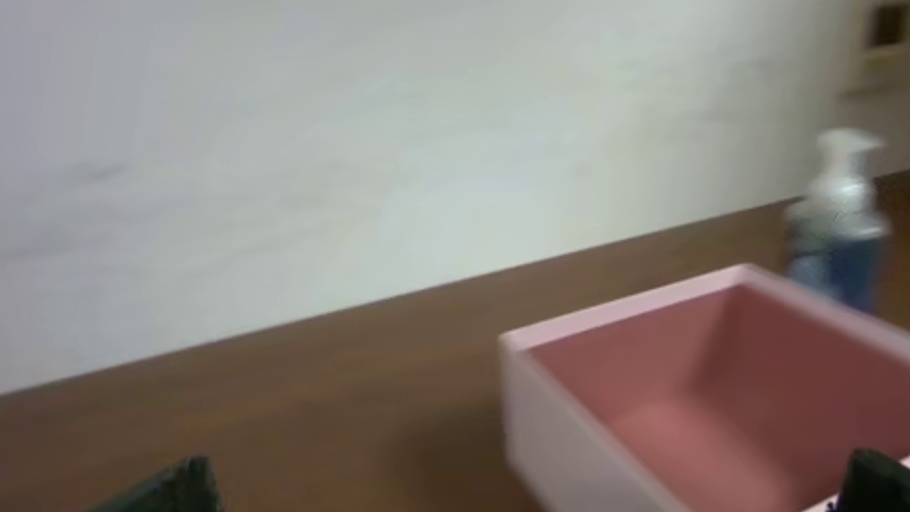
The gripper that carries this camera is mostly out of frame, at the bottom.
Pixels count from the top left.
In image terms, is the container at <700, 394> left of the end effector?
no

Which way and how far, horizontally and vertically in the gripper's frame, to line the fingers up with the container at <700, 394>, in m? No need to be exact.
Move the gripper 0.12 m right and 0.22 m down.

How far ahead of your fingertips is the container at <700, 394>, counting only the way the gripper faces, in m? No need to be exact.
Roughly 0.31 m ahead of the tips.

